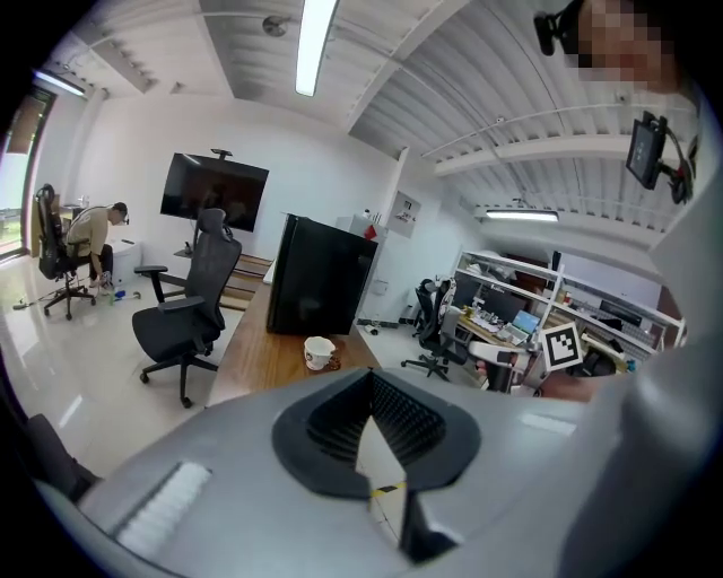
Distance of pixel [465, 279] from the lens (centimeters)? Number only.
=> 323.2
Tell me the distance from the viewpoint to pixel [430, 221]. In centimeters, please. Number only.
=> 254.9
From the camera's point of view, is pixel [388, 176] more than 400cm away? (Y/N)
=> N.
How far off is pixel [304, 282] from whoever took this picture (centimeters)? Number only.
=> 62.1
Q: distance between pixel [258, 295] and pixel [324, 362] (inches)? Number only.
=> 25.5
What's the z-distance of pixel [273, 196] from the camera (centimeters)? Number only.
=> 179.1
